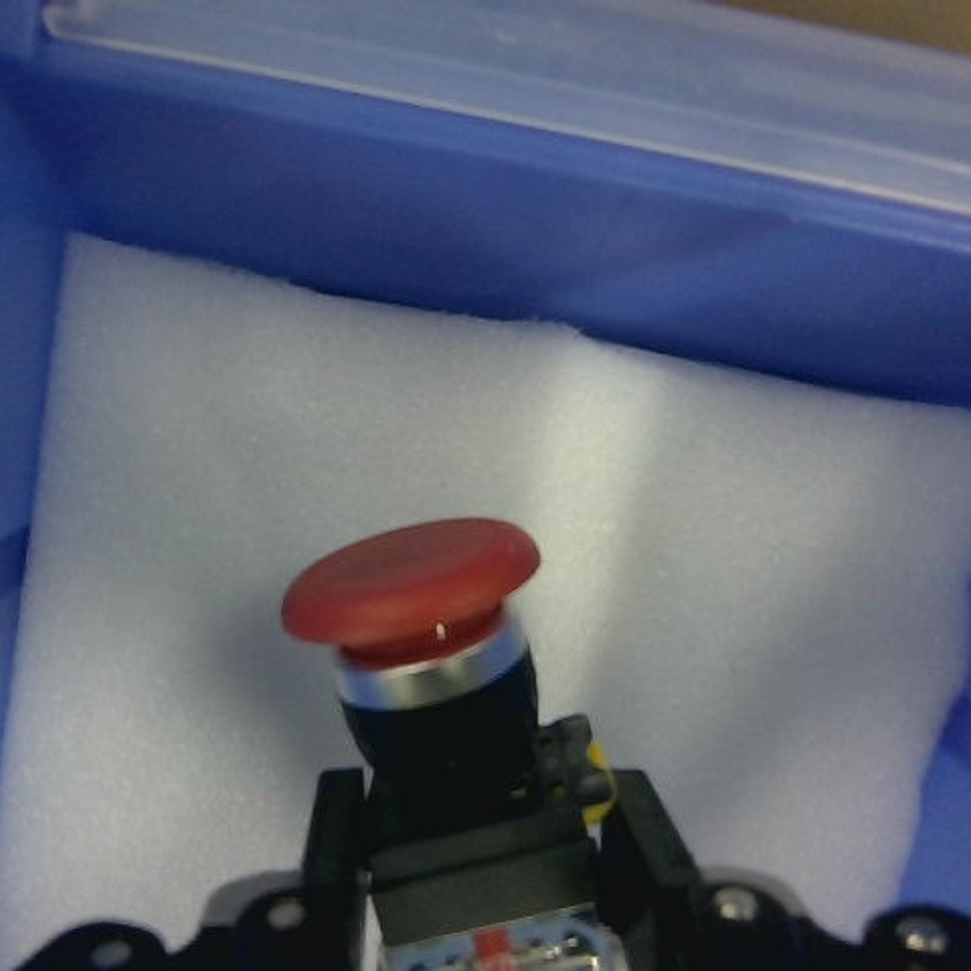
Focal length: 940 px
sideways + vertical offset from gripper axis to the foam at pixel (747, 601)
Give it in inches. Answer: Shift 2.0 in to the right and 1.4 in up.
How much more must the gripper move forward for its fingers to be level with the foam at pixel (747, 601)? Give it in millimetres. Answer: The foam at pixel (747, 601): 22 mm.
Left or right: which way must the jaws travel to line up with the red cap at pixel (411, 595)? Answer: Confirmed: left.
